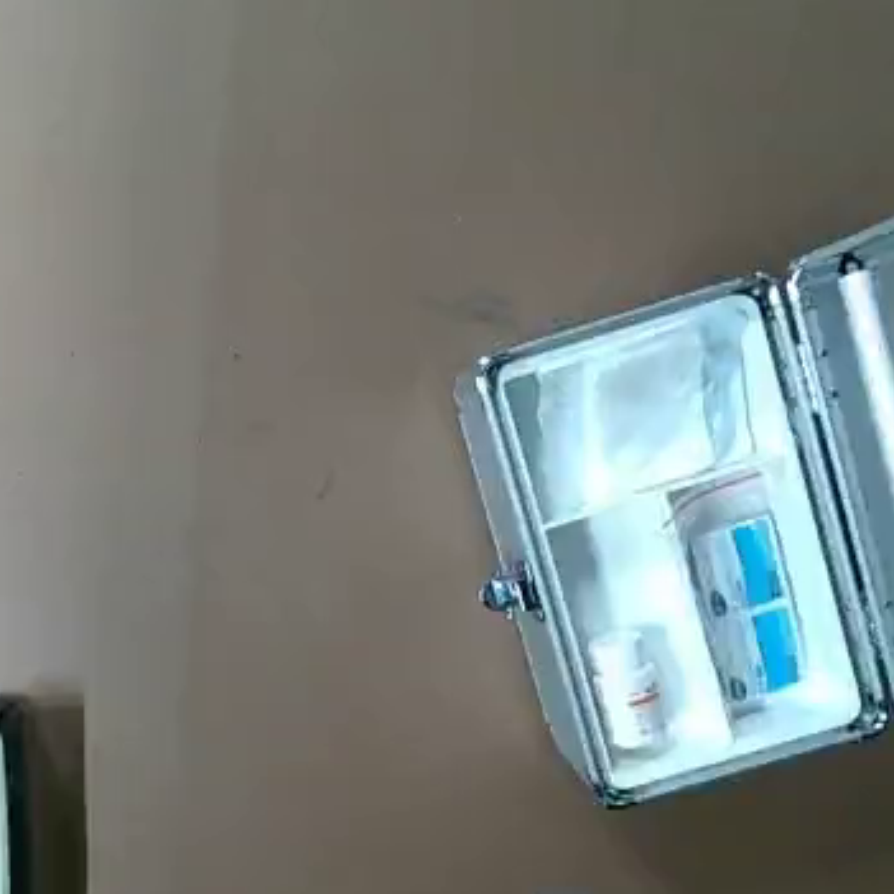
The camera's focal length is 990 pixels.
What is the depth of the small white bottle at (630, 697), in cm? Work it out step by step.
Physical span ≈ 6.4 cm
Opposite edges: (614, 631), (643, 750)
Span in pixels = √((643 - 614)² + (750 - 631)²) = 122 px
Distance = focal length · physical span / span in pixels = 990 · 6.4 / 122 = 51.9 cm
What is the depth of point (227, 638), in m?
0.63
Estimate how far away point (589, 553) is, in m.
0.53
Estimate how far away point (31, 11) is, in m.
0.60
